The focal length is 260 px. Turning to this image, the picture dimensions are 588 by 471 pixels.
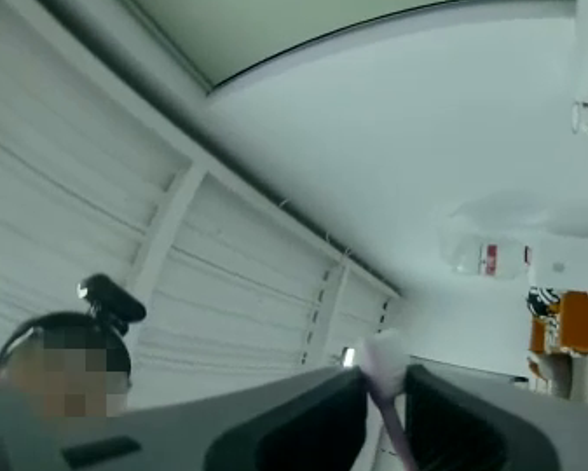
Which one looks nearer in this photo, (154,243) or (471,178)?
(471,178)

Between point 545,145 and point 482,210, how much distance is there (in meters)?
0.642

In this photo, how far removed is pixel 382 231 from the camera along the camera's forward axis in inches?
84.91

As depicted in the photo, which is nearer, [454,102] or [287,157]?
[454,102]

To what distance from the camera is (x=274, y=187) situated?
2165mm

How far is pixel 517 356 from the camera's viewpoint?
2.588 m

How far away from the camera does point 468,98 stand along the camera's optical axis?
0.715 m

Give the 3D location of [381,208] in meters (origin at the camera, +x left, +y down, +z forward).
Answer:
(-0.607, -0.195, 1.785)

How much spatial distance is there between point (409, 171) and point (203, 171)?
4.241 ft

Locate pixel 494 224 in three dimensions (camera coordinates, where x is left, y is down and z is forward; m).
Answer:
(-1.238, -0.075, 1.324)

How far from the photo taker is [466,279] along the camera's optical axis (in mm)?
2587

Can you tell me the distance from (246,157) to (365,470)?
16.539ft

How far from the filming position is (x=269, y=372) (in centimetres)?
251.6

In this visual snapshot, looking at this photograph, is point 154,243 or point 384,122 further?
point 154,243

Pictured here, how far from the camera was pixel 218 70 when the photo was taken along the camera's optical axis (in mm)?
1395

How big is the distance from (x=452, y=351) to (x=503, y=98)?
3.862m

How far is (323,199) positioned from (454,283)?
2158 millimetres

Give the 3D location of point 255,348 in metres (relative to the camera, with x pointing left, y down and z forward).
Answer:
(0.386, 1.019, 2.400)

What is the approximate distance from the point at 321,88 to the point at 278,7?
0.381 m

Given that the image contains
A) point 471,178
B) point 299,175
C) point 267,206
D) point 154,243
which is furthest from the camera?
point 267,206

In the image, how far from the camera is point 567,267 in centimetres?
88.6

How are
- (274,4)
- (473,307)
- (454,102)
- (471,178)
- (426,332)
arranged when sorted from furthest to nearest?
1. (426,332)
2. (473,307)
3. (471,178)
4. (274,4)
5. (454,102)

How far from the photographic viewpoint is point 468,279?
2.565 m
